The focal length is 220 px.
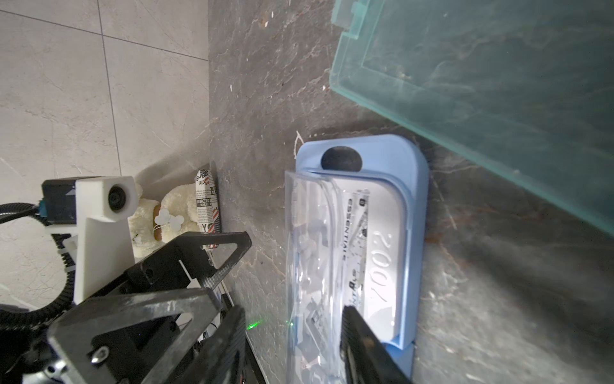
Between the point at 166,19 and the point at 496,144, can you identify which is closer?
the point at 496,144

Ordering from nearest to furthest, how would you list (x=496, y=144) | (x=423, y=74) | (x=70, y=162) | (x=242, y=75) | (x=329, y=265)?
1. (x=496, y=144)
2. (x=423, y=74)
3. (x=329, y=265)
4. (x=242, y=75)
5. (x=70, y=162)

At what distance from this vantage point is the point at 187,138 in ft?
1.734

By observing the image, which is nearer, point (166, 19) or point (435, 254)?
point (435, 254)

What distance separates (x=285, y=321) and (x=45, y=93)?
0.551 m

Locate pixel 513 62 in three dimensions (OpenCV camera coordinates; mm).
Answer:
(84, -46, 82)

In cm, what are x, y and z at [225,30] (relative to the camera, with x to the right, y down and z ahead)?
(-10.9, -23.8, 33.8)

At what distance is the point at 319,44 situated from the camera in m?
0.168

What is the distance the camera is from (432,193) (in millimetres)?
108

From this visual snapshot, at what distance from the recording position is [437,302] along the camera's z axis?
0.112 meters

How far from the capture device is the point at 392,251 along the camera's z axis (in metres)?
0.108

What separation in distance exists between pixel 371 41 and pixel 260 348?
38.2 centimetres

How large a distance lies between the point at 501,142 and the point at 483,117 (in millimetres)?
12

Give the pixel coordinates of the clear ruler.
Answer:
(358, 232)

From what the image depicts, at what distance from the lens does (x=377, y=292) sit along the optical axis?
0.119 meters

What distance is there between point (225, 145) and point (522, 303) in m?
0.389

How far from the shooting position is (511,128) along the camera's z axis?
0.275 ft

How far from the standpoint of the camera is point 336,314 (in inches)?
5.90
